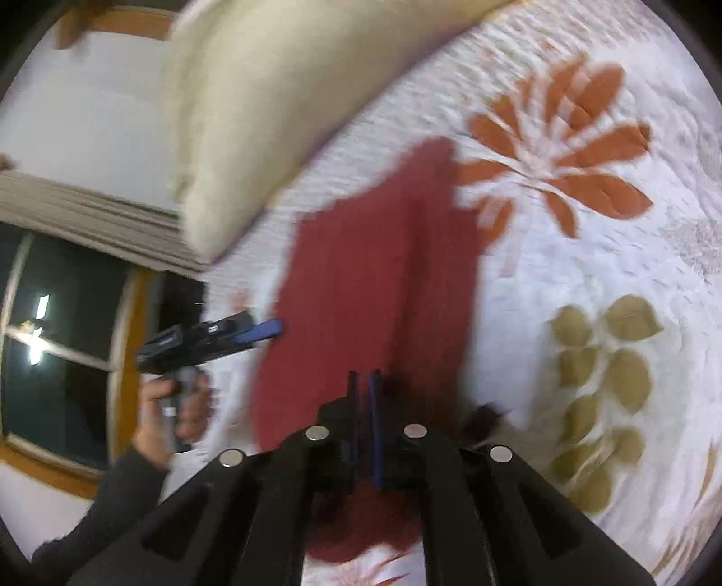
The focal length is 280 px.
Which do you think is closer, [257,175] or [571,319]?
[571,319]

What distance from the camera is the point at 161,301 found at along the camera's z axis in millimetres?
253

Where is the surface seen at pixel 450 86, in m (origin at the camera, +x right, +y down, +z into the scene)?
(0.083, -0.202, 0.182)

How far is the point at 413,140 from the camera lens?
0.22m

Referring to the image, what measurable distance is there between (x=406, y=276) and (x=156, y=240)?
1.52 m

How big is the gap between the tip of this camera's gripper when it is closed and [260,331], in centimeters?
15.7

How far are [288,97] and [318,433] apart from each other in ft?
1.41

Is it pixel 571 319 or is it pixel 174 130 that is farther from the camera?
pixel 174 130

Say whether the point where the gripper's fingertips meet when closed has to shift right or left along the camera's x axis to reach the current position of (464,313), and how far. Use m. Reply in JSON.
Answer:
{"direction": "right", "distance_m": 0.048}

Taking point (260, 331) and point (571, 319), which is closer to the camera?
point (571, 319)

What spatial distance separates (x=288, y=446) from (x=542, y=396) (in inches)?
3.68

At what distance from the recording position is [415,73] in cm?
23.5

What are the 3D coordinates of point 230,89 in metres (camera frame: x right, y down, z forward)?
(-0.210, -0.356, 0.308)

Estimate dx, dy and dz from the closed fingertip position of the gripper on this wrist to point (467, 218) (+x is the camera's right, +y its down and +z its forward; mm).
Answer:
(59, -86, 11)

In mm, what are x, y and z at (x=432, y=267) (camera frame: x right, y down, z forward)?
(38, -21, 139)

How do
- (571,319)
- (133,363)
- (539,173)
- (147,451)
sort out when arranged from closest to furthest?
1. (571,319)
2. (539,173)
3. (147,451)
4. (133,363)

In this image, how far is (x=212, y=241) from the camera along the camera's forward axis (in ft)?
2.24

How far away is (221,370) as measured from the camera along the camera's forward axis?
0.51 m

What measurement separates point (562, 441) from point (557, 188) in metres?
0.11

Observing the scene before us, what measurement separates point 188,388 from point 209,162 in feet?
1.57

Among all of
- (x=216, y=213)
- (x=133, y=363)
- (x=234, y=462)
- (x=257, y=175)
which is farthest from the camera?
(x=133, y=363)

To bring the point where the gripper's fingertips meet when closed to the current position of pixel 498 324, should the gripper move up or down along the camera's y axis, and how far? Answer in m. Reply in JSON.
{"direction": "up", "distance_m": 0.029}

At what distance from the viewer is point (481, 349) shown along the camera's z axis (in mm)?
118

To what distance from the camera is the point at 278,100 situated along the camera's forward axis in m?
0.32

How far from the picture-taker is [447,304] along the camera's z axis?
12.8cm

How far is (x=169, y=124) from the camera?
0.53 m

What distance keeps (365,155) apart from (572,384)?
0.988 feet
